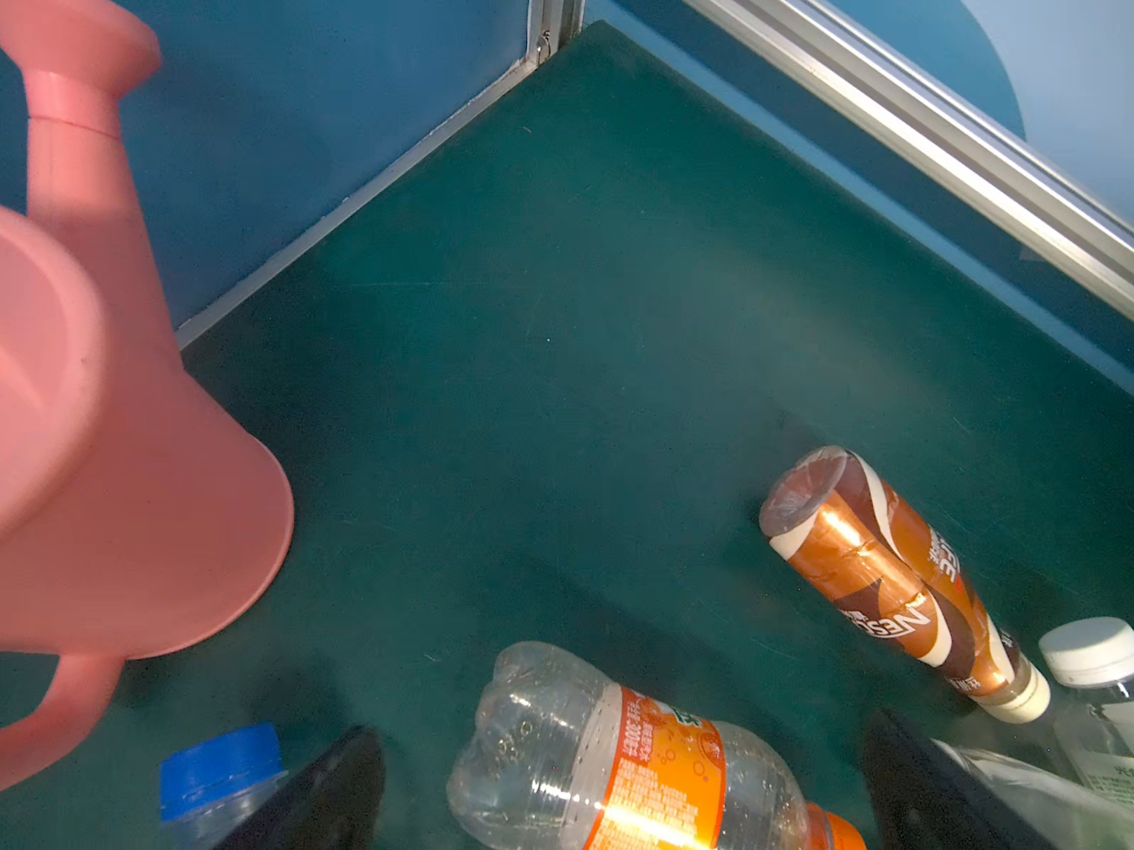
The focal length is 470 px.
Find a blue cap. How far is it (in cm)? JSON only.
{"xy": [229, 763], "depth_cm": 14.9}
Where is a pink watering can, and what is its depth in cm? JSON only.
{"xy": [121, 506], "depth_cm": 11.7}
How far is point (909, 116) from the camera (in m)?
0.296
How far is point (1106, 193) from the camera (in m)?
0.306
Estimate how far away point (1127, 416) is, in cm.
37.5
